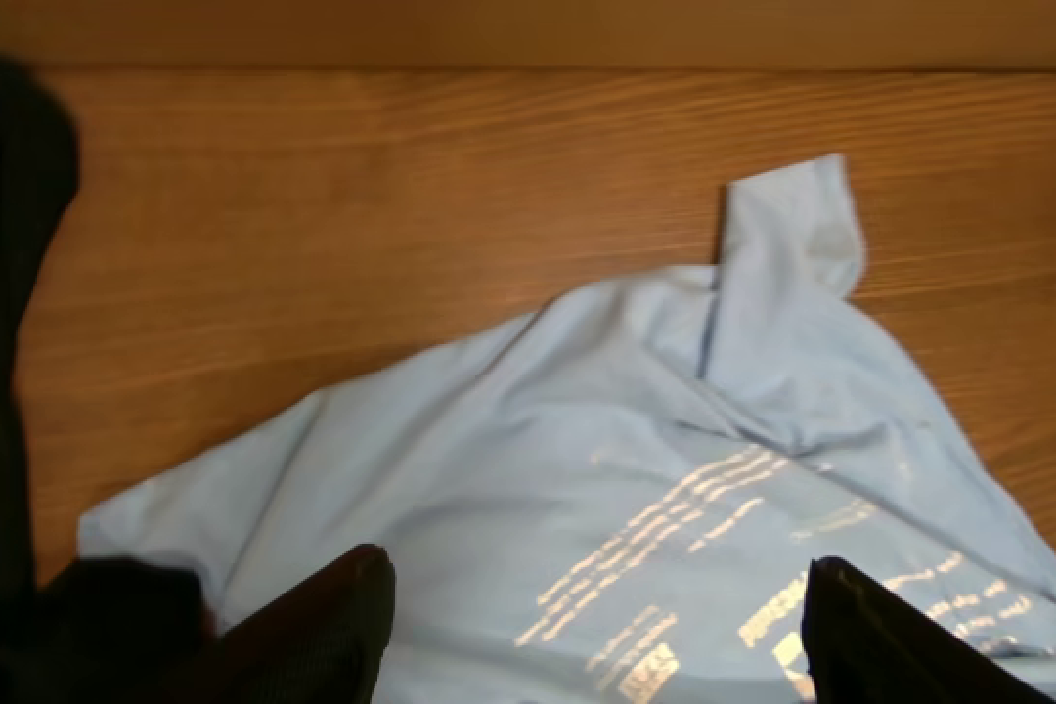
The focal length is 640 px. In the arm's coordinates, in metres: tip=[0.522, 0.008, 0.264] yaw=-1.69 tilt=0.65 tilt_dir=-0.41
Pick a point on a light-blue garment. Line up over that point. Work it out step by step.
Light-blue garment: pixel (603, 468)
Where the gripper would land: (493, 488)
Offset right in the image ≈ 0.063 m
Offset up in the image ≈ 0.012 m
Image right, in the arm's axes = (cos(yaw), sin(yaw)) = (cos(-1.69), sin(-1.69)) = (-0.119, -0.993)
Image up, in the arm's axes = (-sin(yaw), cos(yaw)) = (0.993, -0.119)
Move = offset right * image right + offset up * image up = 0.063 * (-0.119, -0.993) + 0.012 * (0.993, -0.119) = (0.004, -0.064) m
Target = tip + move = (0.522, 0.008) + (0.004, -0.064) = (0.526, -0.056) m
Length of the move = sqrt(0.004^2 + (-0.064)^2) = 0.064 m
Lined up to begin with (within 0.02 m)? 0.064 >= 0.02, so no
